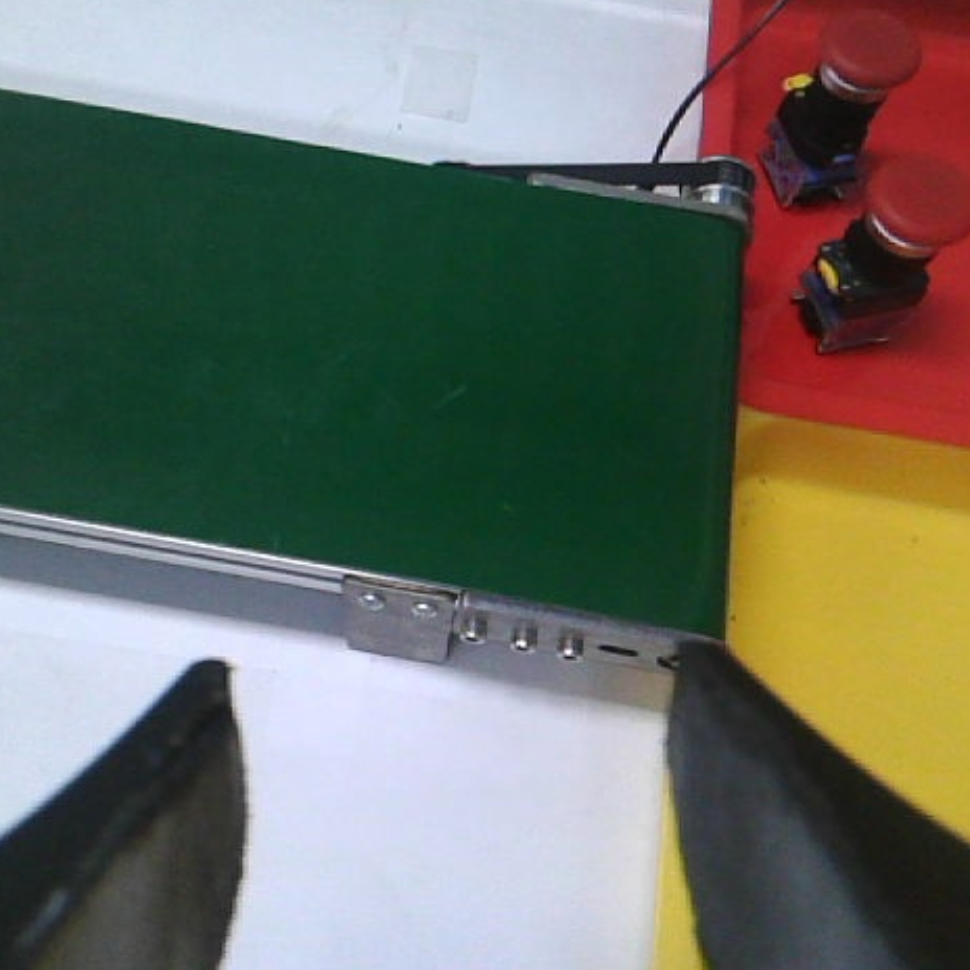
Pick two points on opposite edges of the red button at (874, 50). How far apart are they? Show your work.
Physical span ≈ 3.7 cm
Edge pixels: (822, 50), (920, 50)
Span in the image = 920 - 822 = 98 px
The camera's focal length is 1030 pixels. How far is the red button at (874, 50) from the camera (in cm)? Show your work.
Depth = focal length × physical span / span in the image = 1030 × 3.7 / 98 = 38.9 cm
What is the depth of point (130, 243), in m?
0.333
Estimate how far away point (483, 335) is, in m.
0.328
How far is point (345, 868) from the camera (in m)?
0.323
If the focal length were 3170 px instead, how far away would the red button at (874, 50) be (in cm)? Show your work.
Depth = focal length × physical span / span in the image = 3170 × 3.7 / 98 = 119.7 cm
